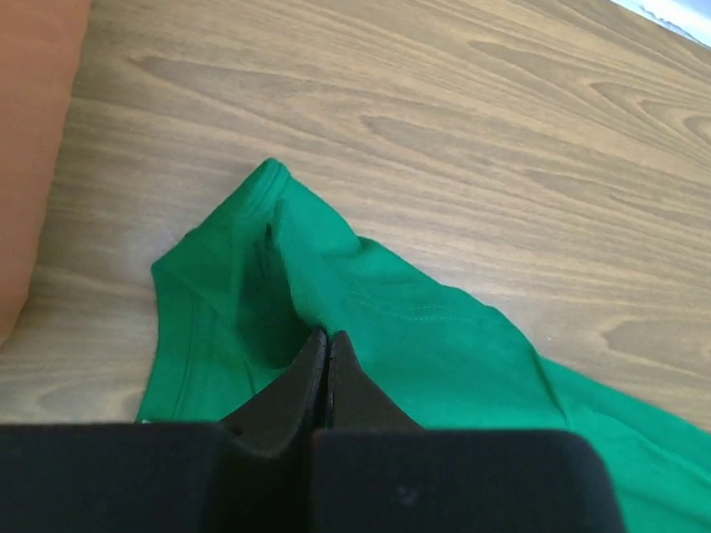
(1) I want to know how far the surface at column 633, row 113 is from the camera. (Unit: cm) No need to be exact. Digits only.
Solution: 35
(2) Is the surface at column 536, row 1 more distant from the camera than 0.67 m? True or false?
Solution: False.
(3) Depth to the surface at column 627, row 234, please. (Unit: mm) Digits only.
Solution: 343
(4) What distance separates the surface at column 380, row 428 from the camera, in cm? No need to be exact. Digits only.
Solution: 8
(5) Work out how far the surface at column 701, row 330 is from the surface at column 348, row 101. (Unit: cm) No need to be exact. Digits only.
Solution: 32
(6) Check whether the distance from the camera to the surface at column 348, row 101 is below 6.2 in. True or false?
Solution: False.
